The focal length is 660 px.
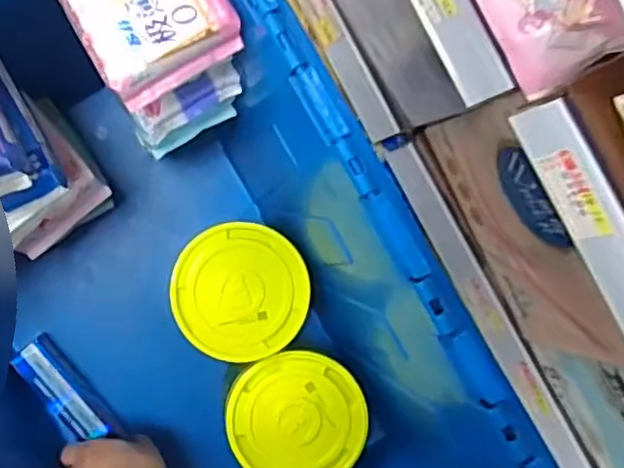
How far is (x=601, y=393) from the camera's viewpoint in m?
0.71

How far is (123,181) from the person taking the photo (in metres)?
0.74

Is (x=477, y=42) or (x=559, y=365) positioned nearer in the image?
(x=477, y=42)

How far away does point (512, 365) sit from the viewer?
81.9 cm

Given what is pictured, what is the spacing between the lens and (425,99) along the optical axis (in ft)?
2.39

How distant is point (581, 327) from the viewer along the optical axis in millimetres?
683

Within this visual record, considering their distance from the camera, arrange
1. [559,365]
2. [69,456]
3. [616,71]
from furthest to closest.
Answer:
[559,365]
[69,456]
[616,71]

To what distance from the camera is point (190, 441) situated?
0.75 metres

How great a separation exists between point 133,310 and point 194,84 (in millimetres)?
331

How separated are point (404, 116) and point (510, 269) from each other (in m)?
0.19

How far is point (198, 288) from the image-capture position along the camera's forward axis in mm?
647

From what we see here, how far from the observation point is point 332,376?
693 millimetres

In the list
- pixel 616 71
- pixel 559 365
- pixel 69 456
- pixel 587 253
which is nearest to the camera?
pixel 616 71

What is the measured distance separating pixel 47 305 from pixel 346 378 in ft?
1.10

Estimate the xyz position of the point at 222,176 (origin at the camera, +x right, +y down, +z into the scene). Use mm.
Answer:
(-108, -67, 766)

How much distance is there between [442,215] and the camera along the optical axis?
2.588 ft

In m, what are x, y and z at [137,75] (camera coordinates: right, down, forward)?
(-0.115, -0.104, 0.417)

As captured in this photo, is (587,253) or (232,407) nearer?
(587,253)

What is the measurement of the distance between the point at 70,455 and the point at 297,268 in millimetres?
304

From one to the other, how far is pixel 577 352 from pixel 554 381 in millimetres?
85

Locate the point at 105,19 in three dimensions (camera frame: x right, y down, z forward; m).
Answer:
(-0.134, -0.139, 0.407)

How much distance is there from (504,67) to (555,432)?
48.1 centimetres
